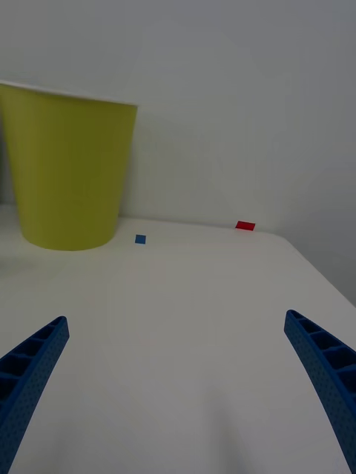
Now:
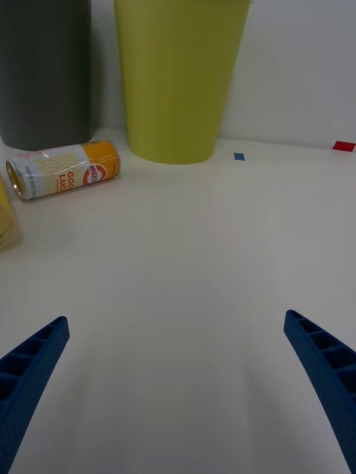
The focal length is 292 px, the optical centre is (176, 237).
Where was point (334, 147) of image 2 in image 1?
[236, 227]
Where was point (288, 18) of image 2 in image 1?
[181, 118]
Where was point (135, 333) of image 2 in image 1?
out of view
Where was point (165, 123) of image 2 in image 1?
[54, 212]
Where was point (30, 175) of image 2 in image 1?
out of view
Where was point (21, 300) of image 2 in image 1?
out of view
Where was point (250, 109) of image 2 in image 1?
[155, 191]
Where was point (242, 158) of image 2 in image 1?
[144, 242]
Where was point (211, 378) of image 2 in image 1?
out of view
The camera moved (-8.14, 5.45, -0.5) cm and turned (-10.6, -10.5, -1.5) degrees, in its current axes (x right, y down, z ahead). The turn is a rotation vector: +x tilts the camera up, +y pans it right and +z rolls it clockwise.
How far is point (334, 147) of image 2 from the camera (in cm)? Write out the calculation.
Match in image 1: (236, 227)
Lens distortion: small
With the camera's turn undone = (236, 227) rotated by (10.6, 10.5, 1.5) degrees = (298, 172)
Parallax in x = 298 - 334 = -36 px
Pixels from centre = 298 - 176 = 122 px
Depth = (focal length * move right - pixels from centre * move ahead) / parallax = (292 * (-8.14) - 122 * (-0.5)) / (-36) = (-2376.88 - (-61)) / (-36) = -2315.88 / (-36) = 64.3 cm
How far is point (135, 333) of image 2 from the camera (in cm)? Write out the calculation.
Match in image 1: out of view, so can't triangulate
Depth by eye ≈ 21.5 cm
